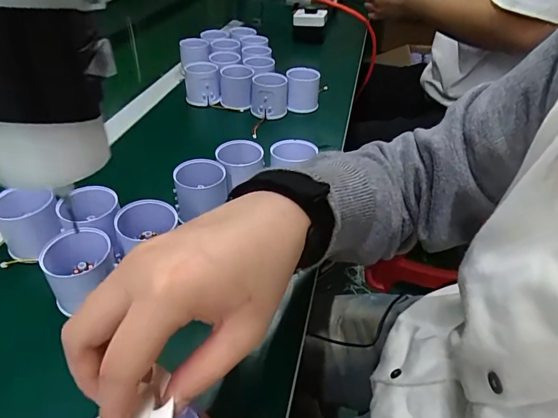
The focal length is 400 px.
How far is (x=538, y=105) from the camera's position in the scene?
0.239 meters

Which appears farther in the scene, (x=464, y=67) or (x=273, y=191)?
(x=464, y=67)

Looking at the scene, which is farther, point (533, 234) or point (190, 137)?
point (190, 137)

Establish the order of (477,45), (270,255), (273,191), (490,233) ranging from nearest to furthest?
(270,255) < (273,191) < (490,233) < (477,45)

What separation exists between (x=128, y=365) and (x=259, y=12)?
96.4cm

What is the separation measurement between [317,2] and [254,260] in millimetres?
890

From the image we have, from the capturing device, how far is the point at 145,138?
1.836 ft

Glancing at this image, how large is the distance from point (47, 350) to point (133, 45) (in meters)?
1.198

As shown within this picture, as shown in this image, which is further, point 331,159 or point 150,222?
point 150,222

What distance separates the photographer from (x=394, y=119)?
0.976 meters

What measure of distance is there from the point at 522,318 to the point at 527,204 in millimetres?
65

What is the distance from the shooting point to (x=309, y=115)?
2.092 feet

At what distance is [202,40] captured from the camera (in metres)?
0.727

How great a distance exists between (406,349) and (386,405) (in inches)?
2.39

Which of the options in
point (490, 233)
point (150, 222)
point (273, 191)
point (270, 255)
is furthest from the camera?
point (150, 222)

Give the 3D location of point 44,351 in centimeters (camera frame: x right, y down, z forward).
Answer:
(-18.6, 11.3, 31.5)

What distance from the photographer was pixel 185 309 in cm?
16.6

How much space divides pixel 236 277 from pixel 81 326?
2.77 inches

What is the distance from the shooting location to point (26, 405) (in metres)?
0.298

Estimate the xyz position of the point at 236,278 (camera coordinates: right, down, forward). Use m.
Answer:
(-0.019, 0.030, 0.177)

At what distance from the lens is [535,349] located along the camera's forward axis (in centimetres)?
22.2

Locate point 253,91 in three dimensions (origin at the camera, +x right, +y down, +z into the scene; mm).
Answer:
(-39, -176, 604)

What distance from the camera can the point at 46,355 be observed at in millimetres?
315
